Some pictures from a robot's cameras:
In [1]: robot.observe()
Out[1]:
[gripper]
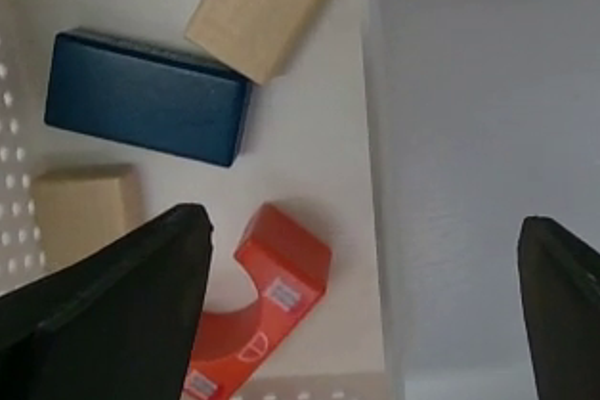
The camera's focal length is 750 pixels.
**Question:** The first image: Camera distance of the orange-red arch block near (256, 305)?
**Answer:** ~10.2 inches

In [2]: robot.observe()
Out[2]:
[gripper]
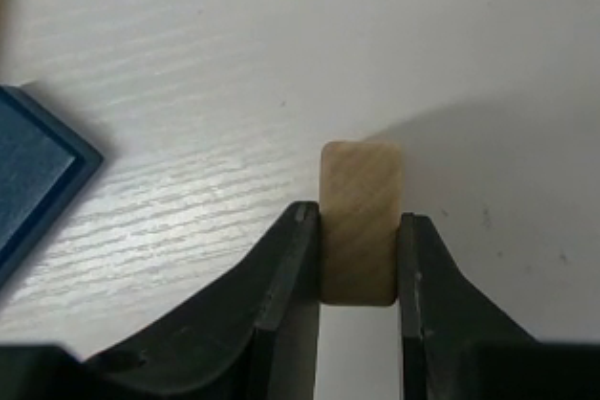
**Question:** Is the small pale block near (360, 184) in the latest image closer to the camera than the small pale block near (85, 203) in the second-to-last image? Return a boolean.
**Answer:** true

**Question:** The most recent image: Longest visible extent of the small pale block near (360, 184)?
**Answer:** ~1.2 inches

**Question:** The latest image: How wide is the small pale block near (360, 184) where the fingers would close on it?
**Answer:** ~0.6 inches

